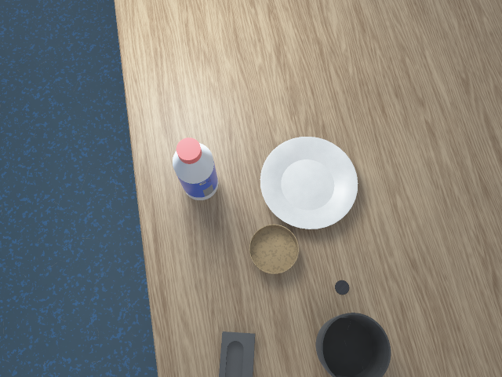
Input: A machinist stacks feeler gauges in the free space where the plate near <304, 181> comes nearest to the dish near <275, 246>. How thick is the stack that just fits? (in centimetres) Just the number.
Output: 0.7
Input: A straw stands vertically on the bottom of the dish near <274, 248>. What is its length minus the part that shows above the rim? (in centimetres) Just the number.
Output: 1.4
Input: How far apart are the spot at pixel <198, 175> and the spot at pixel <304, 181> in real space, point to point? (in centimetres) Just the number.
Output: 18.0
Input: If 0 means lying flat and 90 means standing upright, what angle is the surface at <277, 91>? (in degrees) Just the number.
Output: 0
